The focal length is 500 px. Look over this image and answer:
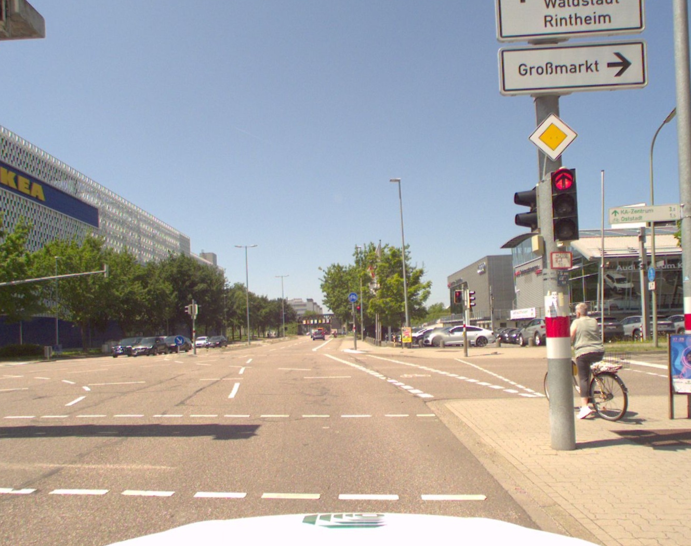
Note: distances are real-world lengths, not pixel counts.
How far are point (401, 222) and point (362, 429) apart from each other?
80.1 ft

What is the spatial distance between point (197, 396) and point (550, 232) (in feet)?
154

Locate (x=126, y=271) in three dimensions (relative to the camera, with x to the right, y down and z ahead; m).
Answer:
(-24.80, -0.03, 57.02)

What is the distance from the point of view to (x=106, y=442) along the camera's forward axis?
6.44 metres

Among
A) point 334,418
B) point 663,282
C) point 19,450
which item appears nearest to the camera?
point 19,450

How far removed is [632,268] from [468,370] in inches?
1291

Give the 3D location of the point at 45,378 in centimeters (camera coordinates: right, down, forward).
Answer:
(-1053, 368, 1728)

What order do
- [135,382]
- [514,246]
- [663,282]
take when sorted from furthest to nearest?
[514,246] > [663,282] > [135,382]

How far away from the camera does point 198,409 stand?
29.5 ft

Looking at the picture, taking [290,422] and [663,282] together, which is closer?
[290,422]

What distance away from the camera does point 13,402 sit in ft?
35.0

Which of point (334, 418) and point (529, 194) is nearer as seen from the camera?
point (529, 194)

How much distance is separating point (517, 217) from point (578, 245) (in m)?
42.8

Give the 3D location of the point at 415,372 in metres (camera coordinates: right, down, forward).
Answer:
(2.20, 3.06, 15.47)

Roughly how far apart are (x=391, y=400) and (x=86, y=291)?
51376 mm

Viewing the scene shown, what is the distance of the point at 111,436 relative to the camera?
6.71 meters

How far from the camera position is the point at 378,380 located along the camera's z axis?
13.4 meters

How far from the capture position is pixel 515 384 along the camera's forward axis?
11868 millimetres

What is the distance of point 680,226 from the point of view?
2172 centimetres

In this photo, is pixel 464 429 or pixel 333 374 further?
pixel 333 374

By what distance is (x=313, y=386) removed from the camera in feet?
40.5

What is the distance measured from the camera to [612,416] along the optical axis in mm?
7357

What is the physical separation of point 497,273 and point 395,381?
66.2 meters
